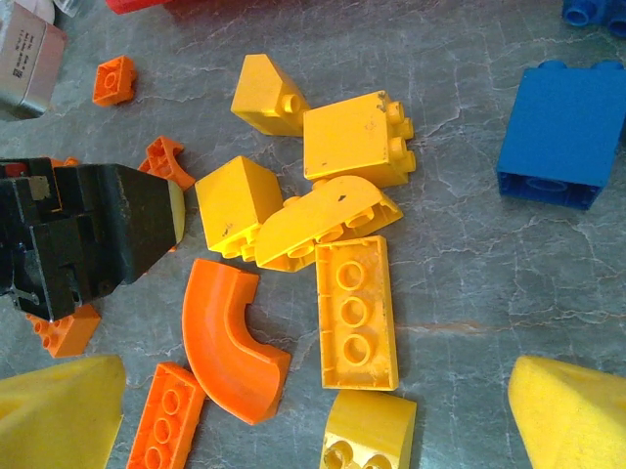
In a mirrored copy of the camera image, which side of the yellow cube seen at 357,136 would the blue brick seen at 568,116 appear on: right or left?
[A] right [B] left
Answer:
[B]
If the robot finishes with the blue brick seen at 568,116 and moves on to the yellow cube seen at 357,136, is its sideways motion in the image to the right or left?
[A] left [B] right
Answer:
[A]
